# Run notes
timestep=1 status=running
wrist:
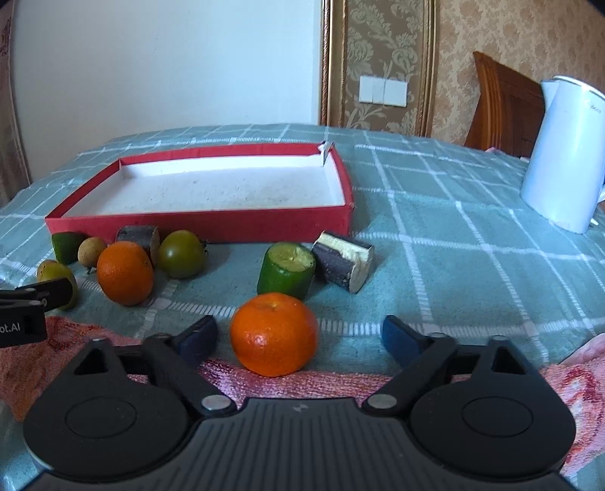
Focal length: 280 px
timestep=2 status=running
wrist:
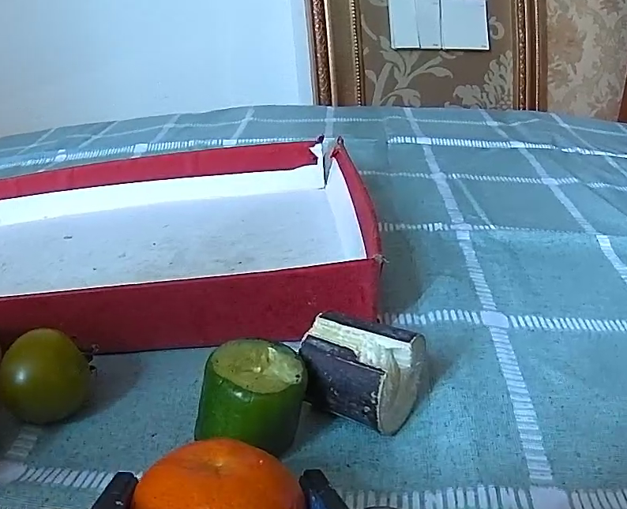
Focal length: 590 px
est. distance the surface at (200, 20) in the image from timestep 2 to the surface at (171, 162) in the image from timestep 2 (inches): 24.0
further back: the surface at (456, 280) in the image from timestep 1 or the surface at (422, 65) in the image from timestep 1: surface at (422, 65) in the image from timestep 1
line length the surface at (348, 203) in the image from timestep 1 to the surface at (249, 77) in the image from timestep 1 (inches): 31.3
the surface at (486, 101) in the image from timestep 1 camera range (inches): 30.9
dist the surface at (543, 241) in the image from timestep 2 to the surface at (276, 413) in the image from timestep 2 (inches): 8.9
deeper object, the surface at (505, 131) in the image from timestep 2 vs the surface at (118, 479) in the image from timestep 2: surface at (505, 131) in the image from timestep 2
